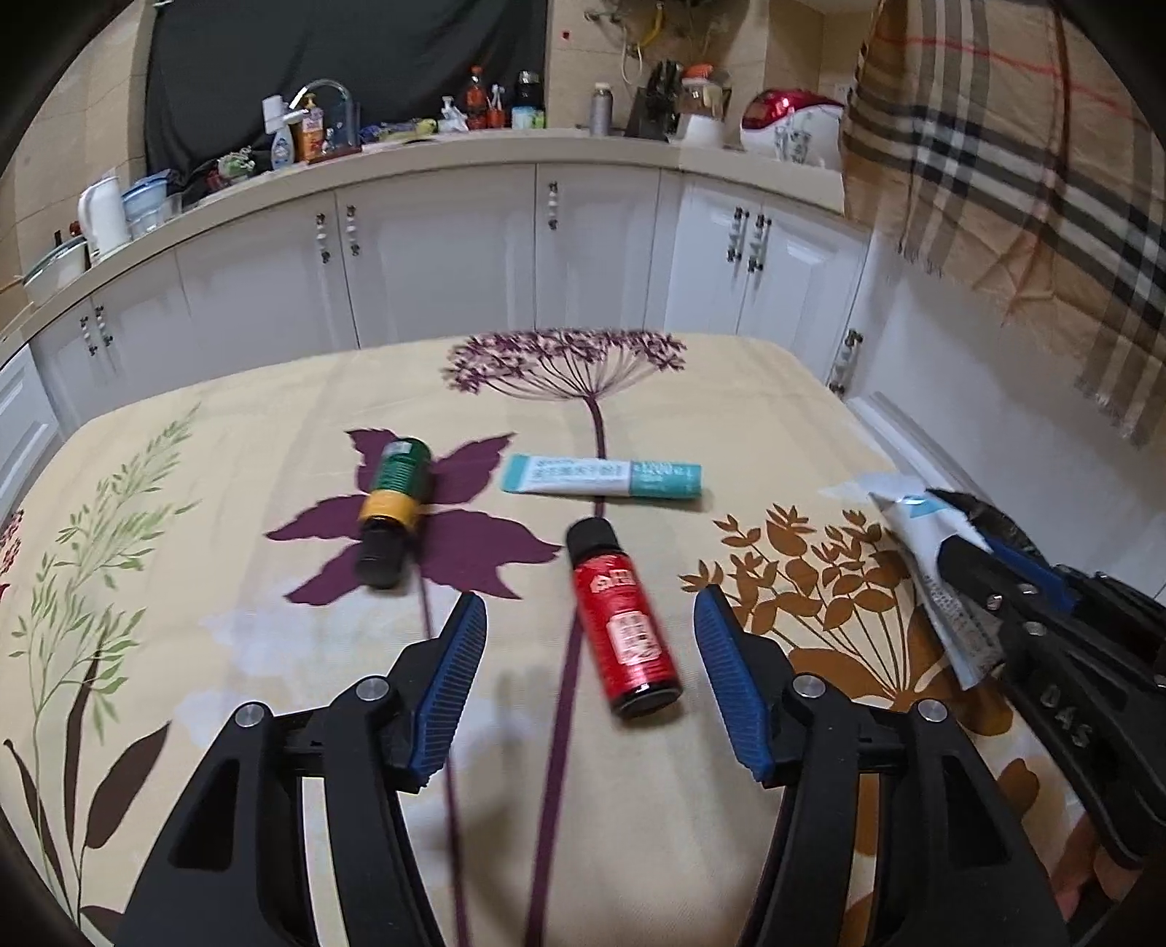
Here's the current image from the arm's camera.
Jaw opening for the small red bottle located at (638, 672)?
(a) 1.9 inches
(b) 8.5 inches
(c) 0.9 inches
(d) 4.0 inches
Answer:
(c)
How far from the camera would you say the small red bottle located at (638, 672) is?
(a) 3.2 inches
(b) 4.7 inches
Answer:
(b)
